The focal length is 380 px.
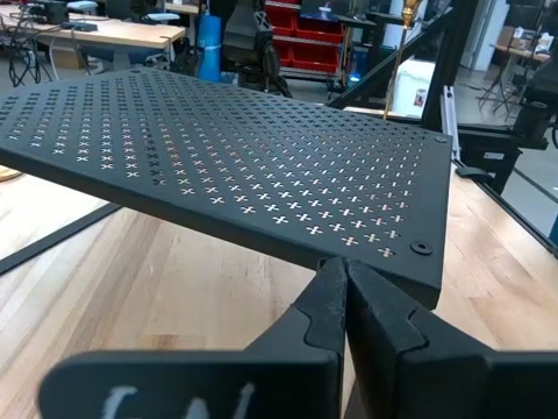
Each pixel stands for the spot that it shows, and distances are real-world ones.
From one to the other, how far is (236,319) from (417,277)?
18.8cm

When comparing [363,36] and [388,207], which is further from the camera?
[363,36]

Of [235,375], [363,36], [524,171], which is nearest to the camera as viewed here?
[235,375]

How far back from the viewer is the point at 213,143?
0.224m

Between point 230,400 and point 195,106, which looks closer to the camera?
point 230,400

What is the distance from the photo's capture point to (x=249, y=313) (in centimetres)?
29.9

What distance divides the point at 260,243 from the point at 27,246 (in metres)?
0.276

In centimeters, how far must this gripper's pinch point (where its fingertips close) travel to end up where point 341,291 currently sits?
2.8

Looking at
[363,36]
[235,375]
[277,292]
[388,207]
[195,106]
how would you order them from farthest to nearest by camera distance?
[363,36] → [277,292] → [195,106] → [388,207] → [235,375]

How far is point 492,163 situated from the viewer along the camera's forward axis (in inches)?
30.24

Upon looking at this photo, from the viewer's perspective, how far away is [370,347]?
0.076 meters

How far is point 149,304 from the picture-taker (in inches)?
11.72

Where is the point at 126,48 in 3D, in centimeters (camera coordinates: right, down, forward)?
(-88.9, -94.2, 228.1)

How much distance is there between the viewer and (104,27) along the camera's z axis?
2338mm

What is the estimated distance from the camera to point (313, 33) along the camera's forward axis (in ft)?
12.472

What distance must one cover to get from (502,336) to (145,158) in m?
0.302

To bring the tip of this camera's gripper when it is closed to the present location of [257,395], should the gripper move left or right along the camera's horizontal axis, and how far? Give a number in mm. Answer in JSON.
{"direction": "left", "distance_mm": 22}

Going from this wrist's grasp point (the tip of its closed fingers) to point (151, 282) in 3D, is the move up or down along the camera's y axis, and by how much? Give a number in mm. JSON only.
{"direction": "down", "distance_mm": 40}

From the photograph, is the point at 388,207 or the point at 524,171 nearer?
the point at 388,207

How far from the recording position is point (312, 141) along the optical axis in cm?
24.4

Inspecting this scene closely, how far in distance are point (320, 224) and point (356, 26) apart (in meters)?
3.809

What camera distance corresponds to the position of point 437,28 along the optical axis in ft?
2.251

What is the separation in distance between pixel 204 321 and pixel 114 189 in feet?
0.475

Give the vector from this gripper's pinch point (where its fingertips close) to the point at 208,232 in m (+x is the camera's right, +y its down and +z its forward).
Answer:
(-0.050, -0.010, 0.056)

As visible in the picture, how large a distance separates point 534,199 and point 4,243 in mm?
2651

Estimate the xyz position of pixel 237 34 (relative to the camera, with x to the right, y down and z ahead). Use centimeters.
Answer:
(-6.9, -29.9, 65.2)

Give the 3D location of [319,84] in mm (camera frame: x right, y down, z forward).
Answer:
(438, -1349, 4049)
